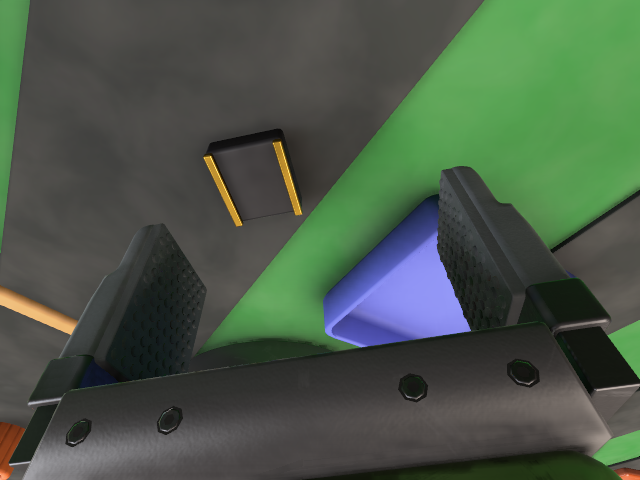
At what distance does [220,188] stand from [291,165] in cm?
3.3

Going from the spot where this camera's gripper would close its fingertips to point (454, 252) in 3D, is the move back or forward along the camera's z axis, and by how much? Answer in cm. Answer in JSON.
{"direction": "back", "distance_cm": 1.8}

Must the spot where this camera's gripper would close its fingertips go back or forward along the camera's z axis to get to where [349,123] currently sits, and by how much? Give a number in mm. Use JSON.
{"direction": "forward", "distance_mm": 22}

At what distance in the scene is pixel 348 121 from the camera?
152 mm

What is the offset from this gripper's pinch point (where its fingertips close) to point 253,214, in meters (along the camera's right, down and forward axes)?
(-0.028, -0.011, 0.041)

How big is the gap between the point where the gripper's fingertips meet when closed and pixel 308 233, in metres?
0.069

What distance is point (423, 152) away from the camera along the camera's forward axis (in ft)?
0.554

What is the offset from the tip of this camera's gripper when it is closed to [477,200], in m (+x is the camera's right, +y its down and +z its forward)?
(0.048, -0.010, -0.032)

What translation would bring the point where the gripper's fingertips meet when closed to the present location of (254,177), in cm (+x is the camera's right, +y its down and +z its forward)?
(-2.5, -2.7, 2.7)

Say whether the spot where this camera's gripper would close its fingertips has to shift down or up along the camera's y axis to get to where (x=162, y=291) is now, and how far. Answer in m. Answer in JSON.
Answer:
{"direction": "down", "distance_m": 0.018}

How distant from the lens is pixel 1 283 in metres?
0.210

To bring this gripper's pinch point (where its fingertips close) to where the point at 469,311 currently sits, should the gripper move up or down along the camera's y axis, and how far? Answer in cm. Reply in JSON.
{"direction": "down", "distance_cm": 2.3}

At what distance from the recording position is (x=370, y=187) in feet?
0.594

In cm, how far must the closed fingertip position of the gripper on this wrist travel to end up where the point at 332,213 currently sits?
6.2

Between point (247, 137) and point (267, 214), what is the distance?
3.8 cm

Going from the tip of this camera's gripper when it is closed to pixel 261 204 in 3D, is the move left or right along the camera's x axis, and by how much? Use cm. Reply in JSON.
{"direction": "left", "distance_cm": 2.4}

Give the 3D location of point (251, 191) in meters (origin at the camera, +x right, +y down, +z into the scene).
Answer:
(-0.032, -0.022, 0.164)

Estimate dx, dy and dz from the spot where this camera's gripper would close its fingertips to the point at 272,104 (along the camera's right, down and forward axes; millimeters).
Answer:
(-15, -55, 15)

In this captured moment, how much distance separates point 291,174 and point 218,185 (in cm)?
3.3

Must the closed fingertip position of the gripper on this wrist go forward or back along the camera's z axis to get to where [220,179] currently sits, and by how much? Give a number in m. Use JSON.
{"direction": "forward", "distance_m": 0.024}
